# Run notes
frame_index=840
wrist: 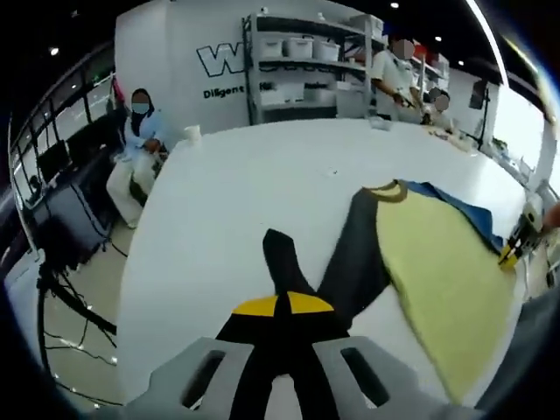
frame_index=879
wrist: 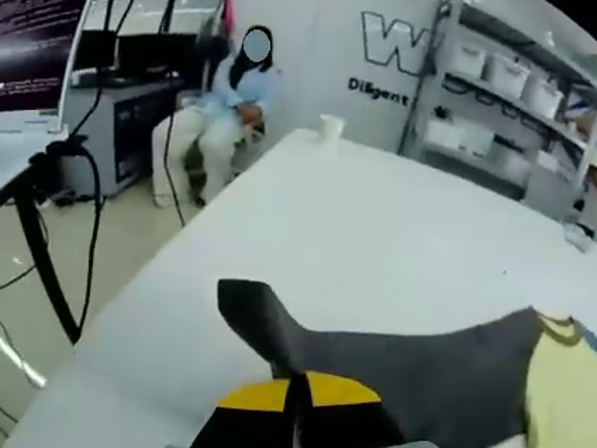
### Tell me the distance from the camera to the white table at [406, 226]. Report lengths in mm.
489 millimeters

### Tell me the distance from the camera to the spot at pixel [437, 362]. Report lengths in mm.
244 millimeters

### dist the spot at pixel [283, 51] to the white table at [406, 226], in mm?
2203 millimeters

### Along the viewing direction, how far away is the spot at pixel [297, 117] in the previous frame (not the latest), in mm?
2295 millimeters

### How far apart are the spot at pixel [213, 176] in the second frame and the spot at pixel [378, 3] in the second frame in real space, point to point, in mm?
1993 millimeters

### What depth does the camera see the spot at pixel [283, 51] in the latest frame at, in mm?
2153 millimeters

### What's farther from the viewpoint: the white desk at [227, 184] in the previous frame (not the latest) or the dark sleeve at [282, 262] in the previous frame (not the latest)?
the white desk

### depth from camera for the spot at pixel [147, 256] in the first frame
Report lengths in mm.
257 millimeters

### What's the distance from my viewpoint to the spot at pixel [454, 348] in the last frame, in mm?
262 millimeters

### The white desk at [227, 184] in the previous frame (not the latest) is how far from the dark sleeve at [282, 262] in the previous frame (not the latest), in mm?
258 millimeters

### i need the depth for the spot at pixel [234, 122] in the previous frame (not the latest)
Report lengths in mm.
2273 millimeters

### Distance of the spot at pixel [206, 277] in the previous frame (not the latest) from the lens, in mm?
236 millimeters

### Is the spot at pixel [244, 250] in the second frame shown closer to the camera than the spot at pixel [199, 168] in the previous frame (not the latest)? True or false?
true

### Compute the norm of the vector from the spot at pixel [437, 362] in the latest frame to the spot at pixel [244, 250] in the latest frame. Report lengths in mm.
244 millimeters

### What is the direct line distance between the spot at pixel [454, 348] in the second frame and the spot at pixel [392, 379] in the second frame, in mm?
92 millimeters

